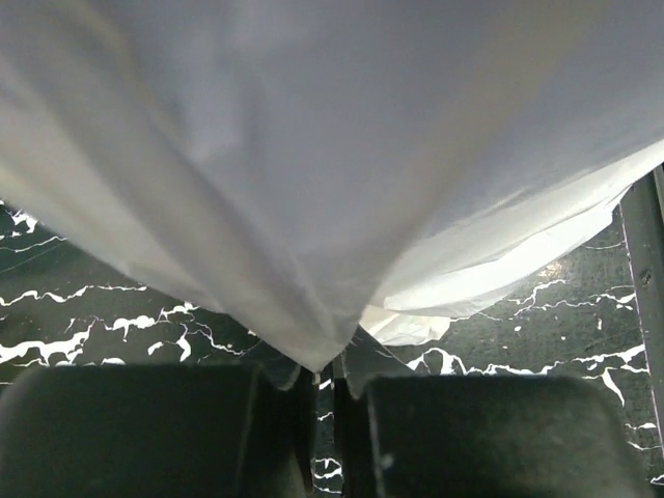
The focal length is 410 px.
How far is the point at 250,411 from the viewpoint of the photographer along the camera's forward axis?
0.049 m

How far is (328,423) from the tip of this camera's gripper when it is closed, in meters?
0.141

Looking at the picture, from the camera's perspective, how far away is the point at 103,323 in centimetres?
27.7

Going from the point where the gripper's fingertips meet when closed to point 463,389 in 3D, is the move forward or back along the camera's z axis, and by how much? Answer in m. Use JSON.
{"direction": "back", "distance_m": 0.115}

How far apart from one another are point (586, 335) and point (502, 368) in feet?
0.199

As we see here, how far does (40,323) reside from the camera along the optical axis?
27.9 cm

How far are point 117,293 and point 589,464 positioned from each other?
304 millimetres

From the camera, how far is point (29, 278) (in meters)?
0.286

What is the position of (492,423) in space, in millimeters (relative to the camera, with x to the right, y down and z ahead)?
(13, 14, 32)

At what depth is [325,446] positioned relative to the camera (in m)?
0.255

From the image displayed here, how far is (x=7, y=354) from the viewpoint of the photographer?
0.275 meters

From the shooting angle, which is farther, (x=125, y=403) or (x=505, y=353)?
(x=505, y=353)

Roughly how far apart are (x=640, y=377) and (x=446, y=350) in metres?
0.125

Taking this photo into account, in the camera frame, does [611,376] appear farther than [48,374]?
Yes

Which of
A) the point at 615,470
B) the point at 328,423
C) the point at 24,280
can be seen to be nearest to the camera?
the point at 615,470

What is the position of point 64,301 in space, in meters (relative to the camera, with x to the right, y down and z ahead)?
(-0.189, 0.034, 0.282)

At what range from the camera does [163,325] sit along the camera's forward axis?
0.903 feet

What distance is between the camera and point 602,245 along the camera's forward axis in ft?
0.908

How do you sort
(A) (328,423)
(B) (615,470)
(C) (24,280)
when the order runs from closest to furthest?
(B) (615,470), (A) (328,423), (C) (24,280)

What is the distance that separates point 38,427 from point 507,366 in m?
0.274

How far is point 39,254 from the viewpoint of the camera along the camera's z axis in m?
0.290

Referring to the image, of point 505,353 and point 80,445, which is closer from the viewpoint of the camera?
point 80,445

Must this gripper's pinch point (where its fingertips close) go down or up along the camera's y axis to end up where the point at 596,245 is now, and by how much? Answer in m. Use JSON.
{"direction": "up", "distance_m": 0.024}

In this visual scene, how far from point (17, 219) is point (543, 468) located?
36.7 centimetres

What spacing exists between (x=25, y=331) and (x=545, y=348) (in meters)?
0.353

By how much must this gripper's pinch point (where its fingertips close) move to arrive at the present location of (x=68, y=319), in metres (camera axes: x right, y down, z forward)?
(-0.182, 0.027, 0.130)

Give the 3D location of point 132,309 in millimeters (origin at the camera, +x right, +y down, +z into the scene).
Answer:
(-139, 39, 279)
